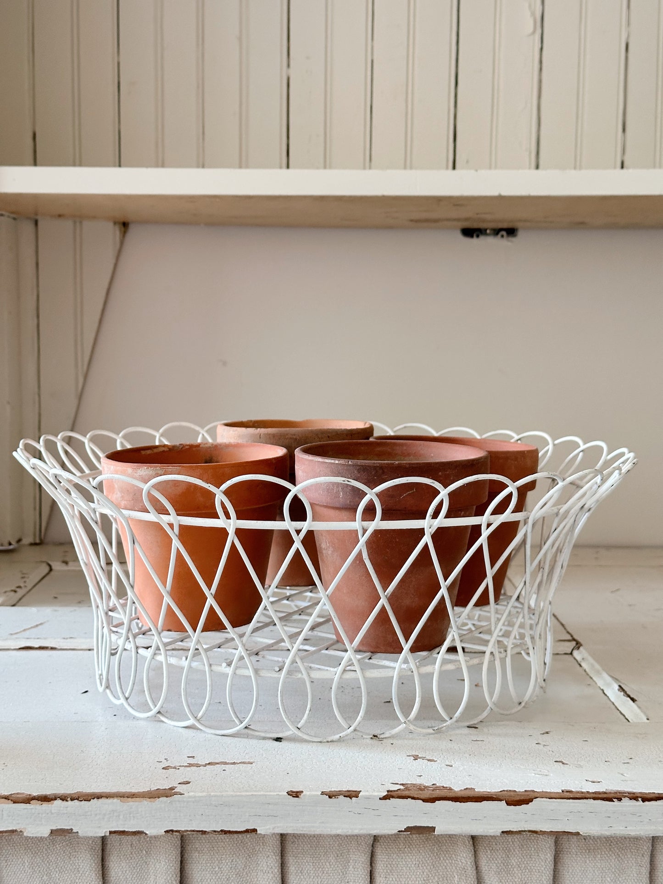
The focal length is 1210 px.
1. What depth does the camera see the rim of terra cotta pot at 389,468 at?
roughly 66.4 cm
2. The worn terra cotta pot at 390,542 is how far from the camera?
roughly 67.7 cm
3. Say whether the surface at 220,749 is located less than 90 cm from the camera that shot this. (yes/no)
yes
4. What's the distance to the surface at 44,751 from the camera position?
roughly 67.4 cm
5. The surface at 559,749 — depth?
roughly 68.2 cm
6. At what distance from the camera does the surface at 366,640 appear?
roughly 69.8 cm
